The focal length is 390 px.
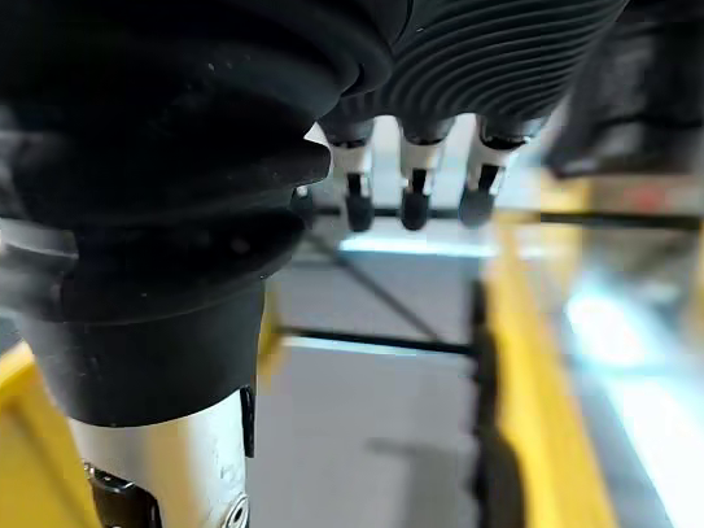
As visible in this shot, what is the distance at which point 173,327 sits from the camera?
6.4 cm

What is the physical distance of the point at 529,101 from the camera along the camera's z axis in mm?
99

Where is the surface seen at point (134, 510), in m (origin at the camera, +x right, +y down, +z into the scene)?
(-0.040, 0.045, 0.072)

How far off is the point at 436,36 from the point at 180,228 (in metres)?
0.055

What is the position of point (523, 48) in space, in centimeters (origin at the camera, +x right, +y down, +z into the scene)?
(3.2, -4.0, 7.2)

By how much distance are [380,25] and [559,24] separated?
0.030 meters

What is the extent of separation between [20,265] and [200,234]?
0.076 feet

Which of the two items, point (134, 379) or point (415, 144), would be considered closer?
point (134, 379)

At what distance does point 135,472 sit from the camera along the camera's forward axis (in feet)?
0.230

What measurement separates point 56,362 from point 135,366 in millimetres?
14

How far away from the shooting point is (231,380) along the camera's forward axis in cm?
7.1

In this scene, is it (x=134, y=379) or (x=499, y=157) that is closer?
(x=134, y=379)

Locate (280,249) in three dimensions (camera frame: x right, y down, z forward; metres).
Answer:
(-0.013, -0.002, 0.072)

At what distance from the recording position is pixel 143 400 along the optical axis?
2.55 inches

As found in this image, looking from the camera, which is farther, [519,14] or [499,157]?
[499,157]

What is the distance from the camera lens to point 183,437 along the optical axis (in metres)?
0.069

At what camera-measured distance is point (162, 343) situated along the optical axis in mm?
63

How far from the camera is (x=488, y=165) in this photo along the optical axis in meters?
0.144

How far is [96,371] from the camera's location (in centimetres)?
6.3

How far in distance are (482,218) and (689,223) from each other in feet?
3.403

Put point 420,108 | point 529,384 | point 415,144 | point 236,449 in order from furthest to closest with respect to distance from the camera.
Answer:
point 529,384 > point 415,144 > point 420,108 > point 236,449

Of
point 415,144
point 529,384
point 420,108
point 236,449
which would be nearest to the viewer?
point 236,449
